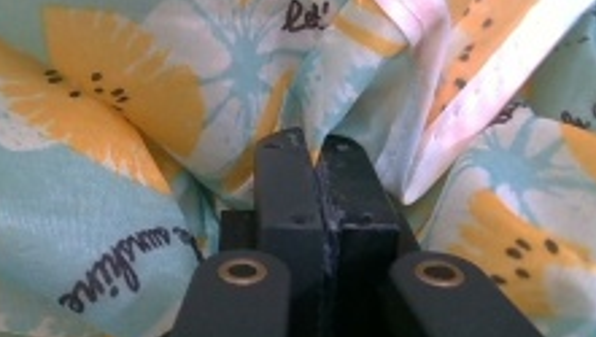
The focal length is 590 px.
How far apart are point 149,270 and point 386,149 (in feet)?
0.150

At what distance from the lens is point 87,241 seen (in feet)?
0.274

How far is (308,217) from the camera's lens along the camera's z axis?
0.084m

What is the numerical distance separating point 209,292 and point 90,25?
5.6cm

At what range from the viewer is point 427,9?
99mm

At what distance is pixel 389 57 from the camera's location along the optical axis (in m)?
0.099

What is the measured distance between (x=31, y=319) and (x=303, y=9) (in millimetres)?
65

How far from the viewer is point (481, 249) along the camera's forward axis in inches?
3.76

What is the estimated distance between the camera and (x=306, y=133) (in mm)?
105

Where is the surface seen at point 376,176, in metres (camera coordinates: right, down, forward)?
(0.012, 0.001, 0.094)

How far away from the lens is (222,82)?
0.097 metres

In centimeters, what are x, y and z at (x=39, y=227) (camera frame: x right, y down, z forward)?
(-3.7, 0.8, 8.1)

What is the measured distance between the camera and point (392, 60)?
0.101 meters

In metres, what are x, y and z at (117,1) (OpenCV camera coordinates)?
(-0.034, -0.031, 0.106)

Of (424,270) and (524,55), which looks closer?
(424,270)

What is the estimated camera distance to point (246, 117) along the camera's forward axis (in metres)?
0.102

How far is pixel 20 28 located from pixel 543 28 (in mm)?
93

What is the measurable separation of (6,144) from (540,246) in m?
0.083

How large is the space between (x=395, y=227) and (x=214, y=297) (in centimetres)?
2.7
